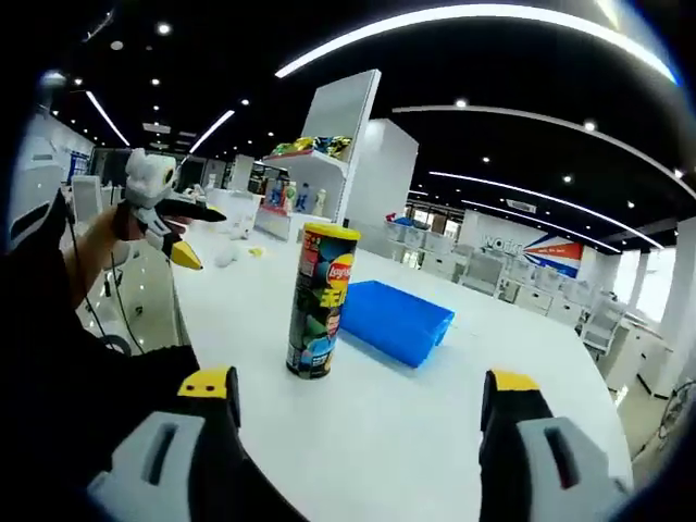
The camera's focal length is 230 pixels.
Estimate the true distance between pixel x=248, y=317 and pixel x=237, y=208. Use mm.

907

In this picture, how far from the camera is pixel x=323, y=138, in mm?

1263

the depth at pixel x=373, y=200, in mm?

3221

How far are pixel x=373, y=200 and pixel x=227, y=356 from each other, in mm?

3143

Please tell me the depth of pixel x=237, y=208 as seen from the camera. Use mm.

1088

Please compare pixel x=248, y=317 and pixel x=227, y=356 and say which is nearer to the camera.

pixel x=227, y=356

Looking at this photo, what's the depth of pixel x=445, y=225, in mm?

5881

